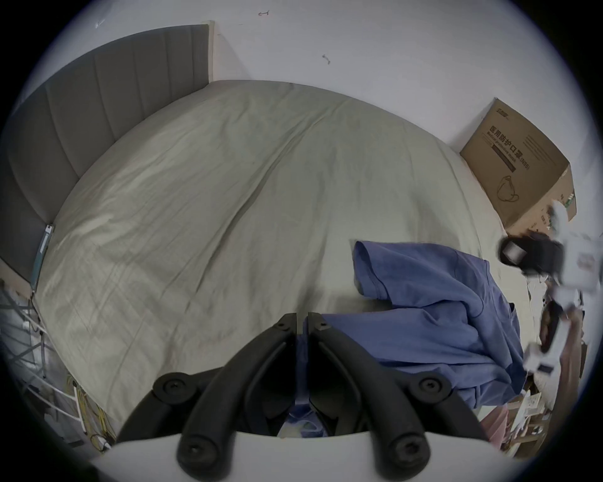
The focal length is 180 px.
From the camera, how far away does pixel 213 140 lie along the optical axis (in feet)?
0.965

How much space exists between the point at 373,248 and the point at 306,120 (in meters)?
0.382

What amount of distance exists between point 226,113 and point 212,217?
14.26 inches

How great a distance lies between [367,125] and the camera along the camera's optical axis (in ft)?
1.518

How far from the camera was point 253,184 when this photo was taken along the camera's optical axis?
24.6 cm

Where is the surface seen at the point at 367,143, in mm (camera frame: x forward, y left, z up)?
(388, -168, 250)

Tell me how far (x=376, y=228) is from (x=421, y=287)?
105 millimetres

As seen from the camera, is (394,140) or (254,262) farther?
(394,140)

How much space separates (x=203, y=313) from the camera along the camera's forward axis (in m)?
0.152

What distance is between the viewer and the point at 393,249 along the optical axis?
0.225 m

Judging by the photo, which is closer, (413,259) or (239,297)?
(239,297)

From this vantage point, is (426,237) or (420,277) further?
(426,237)

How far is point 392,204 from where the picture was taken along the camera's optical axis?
0.282 metres

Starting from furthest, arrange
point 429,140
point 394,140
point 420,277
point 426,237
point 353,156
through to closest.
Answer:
point 429,140
point 394,140
point 353,156
point 426,237
point 420,277

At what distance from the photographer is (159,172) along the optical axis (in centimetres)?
23.3

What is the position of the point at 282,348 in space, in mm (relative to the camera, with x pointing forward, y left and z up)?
(74, 9, -50)

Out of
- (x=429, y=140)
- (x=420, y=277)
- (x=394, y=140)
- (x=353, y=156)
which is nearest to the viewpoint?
(x=420, y=277)

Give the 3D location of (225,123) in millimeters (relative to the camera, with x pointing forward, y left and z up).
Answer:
(338, 181, 282)

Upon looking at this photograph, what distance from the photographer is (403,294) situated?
0.618ft

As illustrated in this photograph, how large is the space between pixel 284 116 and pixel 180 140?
26.2 cm

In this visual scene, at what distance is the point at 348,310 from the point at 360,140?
400 mm

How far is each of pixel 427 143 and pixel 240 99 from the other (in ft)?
2.454

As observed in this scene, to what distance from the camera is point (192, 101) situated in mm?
422
